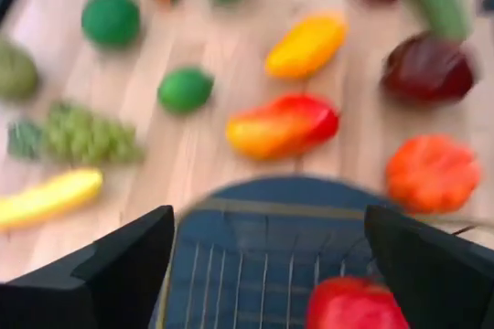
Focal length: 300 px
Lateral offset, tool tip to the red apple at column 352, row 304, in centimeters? Laterally, the red apple at column 352, row 304 lies away from the gripper tips by 7.1 centimeters to the right.
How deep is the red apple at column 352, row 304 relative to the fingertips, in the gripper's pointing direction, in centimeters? The forward offset of the red apple at column 352, row 304 from the gripper's fingertips along the gripper's pointing direction is 7.3 centimeters.
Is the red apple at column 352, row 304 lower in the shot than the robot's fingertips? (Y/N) Y.
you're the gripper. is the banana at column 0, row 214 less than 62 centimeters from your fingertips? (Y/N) Y
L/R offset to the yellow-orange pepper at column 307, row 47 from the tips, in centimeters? The off-center distance of the yellow-orange pepper at column 307, row 47 from the gripper centerline is 6.3 centimeters to the right.
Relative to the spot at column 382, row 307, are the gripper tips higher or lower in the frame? In the frame, the gripper tips appear higher than the spot at column 382, row 307.
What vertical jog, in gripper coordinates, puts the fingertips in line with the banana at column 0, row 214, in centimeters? The gripper's vertical error to the banana at column 0, row 214, expressed in its own frame, is 10.3 centimeters down.
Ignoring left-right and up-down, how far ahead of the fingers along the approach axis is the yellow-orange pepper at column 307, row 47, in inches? Ignoring sideways offset, the yellow-orange pepper at column 307, row 47 is ahead of the fingertips along the gripper's axis by 10.4 inches.
